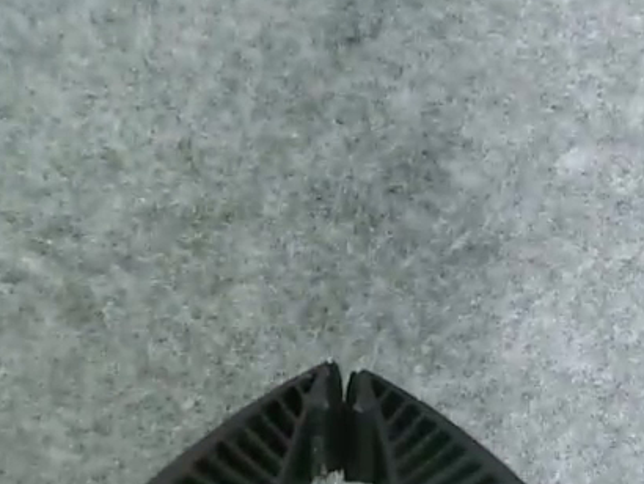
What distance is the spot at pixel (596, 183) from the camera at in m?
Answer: 0.182 m
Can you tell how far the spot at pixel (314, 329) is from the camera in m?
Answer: 0.172 m
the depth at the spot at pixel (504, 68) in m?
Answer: 0.185 m
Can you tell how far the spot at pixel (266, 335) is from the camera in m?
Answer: 0.171 m
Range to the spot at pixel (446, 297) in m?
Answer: 0.174 m
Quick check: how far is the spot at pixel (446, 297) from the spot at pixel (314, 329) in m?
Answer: 0.034 m
